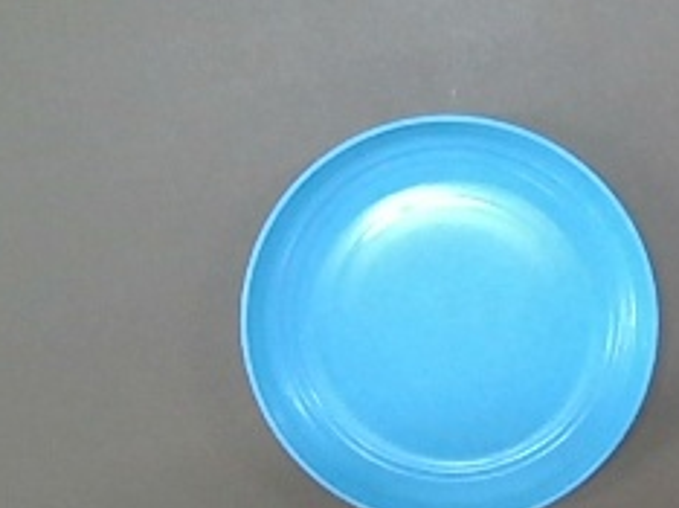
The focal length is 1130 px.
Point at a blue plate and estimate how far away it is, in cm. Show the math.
Pixel: (448, 306)
Opposite edges: (242, 322), (657, 322)
Span in the image = 657 - 242 = 415 px
Real span ~ 19.7 cm
Distance from the camera = focal length * real span / span in the image = 1130 * 19.7 / 415 = 53.6 cm
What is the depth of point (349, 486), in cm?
54.4
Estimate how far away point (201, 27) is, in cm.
54.5
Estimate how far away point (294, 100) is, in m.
0.548
